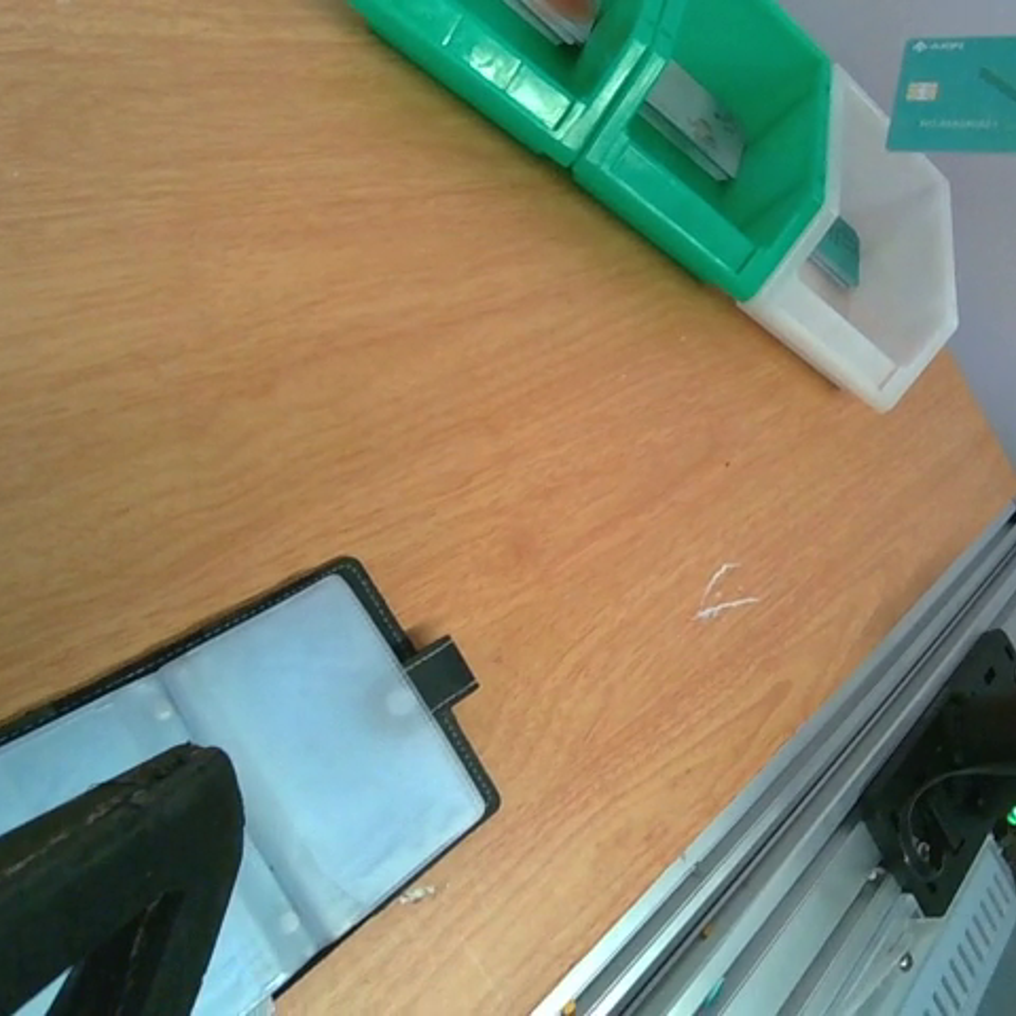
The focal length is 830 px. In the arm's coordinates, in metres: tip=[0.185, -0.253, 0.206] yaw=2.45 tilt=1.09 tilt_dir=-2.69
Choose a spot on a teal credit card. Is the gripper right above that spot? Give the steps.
Teal credit card: pixel (991, 94)
Spot straight below the gripper: (195, 869)
Gap right in the picture ≈ 0.163 m
Gap up in the picture ≈ 0.262 m
Picture right, in the arm's axes = (cos(yaw), sin(yaw)) = (cos(2.45), sin(2.45)) = (-0.770, 0.638)
Picture up, in the arm's axes = (-sin(yaw), cos(yaw)) = (-0.638, -0.770)
Move = gap right · picture right + gap up · picture up = 0.163 · (-0.770, 0.638) + 0.262 · (-0.638, -0.770) = (-0.293, -0.098) m
New position = tip + move = (0.185, -0.253) + (-0.293, -0.098) = (-0.108, -0.351) m
Length of the move = √((-0.293)² + (-0.098)²) = 0.309 m
Lined up (within 0.02 m)? 0.309 ≥ 0.02, so no
